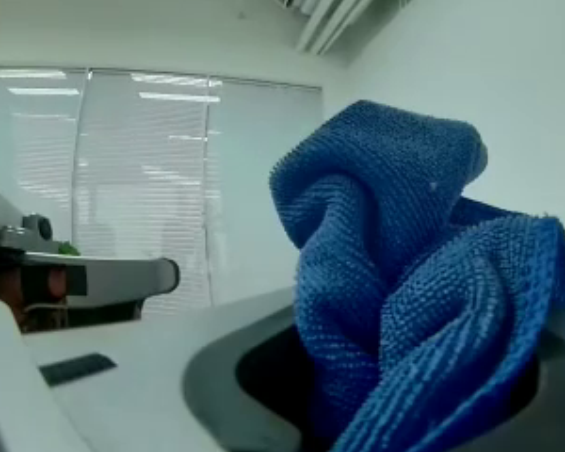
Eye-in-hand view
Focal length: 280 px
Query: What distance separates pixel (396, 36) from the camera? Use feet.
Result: 5.6
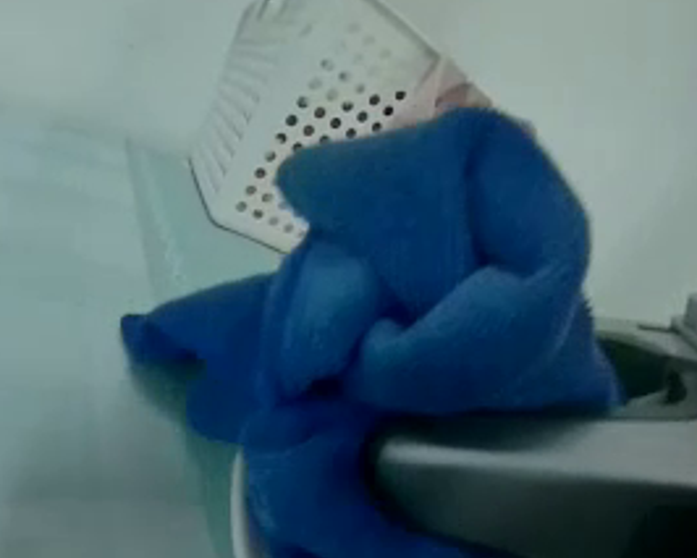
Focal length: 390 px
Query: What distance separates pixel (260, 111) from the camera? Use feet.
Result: 1.0
